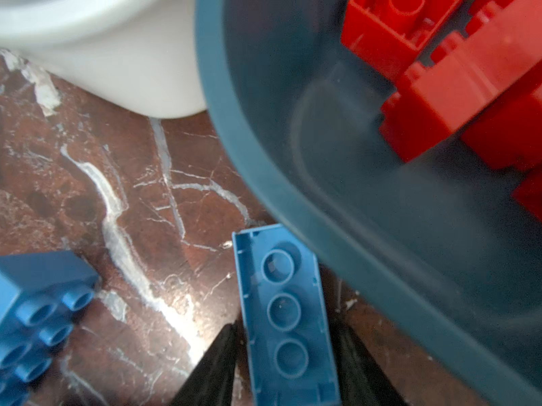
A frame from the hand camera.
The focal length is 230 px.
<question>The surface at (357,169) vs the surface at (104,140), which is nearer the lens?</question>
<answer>the surface at (357,169)</answer>
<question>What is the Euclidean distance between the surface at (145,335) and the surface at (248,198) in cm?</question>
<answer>7.4 cm</answer>
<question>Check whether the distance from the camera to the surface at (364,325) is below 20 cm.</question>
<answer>yes</answer>
